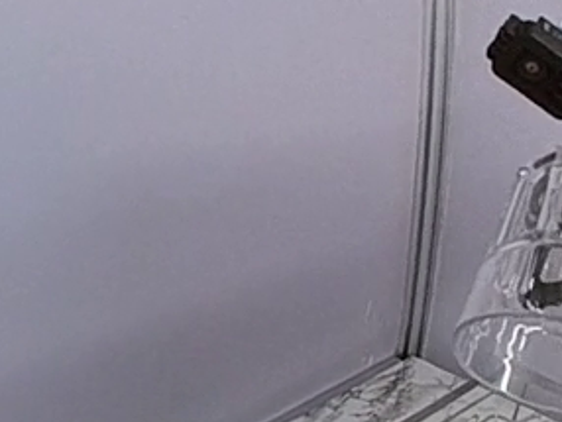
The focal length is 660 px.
extra depth of pixel column 340, row 50 over pixel column 87, row 315: 7.3 inches.
extra depth of pixel column 295, row 69 over pixel column 87, row 254: 5.8 inches.
extra depth of pixel column 419, row 330 over pixel column 236, row 248: 11.1 inches.
pixel column 63, row 263 depth: 21.9 inches.
real distance pixel column 340, row 50 to pixel column 295, row 69: 3.1 inches.
Distance (pixel column 236, row 248, pixel column 87, row 254): 7.2 inches.
d(pixel column 87, row 315, pixel column 63, row 263): 2.2 inches.
